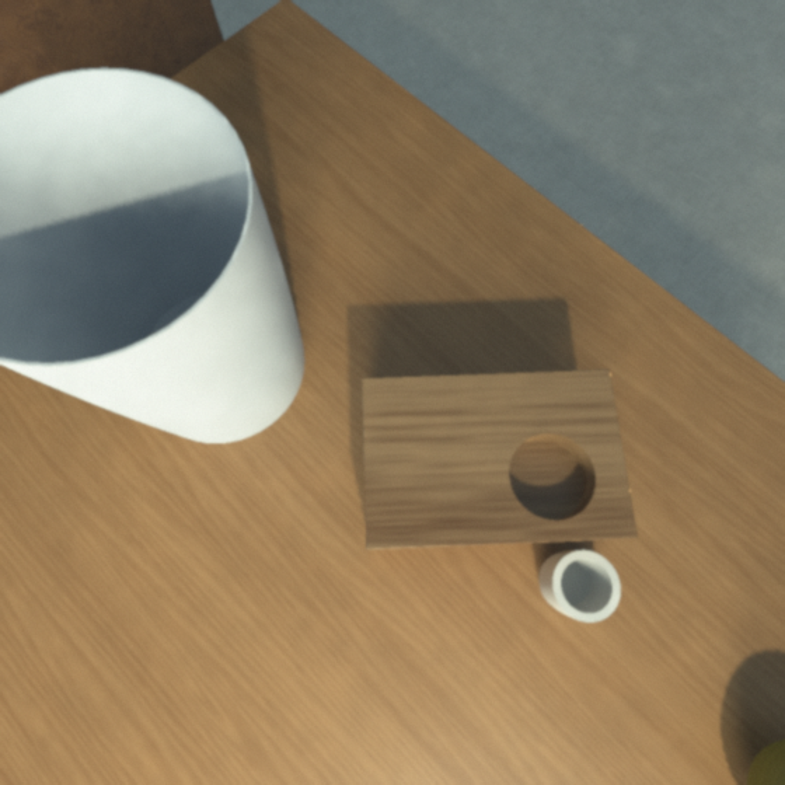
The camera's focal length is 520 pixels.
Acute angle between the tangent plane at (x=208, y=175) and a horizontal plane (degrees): 88 degrees
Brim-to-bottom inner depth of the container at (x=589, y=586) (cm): 2.8 centimeters
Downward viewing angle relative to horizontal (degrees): 73 degrees
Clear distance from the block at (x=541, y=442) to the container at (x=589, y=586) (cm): 0.5 centimeters
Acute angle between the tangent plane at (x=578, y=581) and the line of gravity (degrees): 90 degrees
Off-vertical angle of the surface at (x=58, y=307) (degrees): 3 degrees
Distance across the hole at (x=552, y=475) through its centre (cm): 4.2 centimeters
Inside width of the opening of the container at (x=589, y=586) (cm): 2.6 centimeters
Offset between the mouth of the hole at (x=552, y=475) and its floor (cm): 1.6 centimeters
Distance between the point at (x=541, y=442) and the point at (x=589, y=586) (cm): 8.7 centimeters
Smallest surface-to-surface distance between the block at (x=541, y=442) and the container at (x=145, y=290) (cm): 4.0 centimeters
